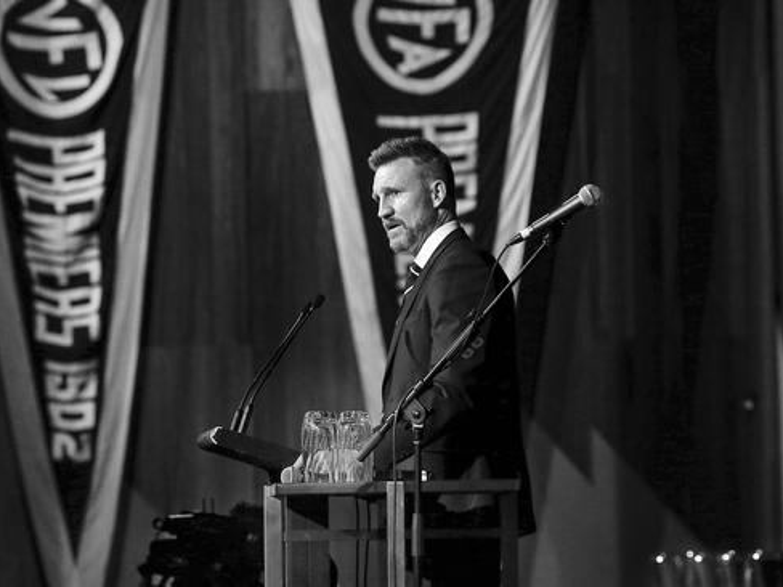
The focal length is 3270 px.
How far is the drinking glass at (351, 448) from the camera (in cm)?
719.5
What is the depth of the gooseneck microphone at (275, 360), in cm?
793.0
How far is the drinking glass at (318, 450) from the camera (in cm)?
720.7
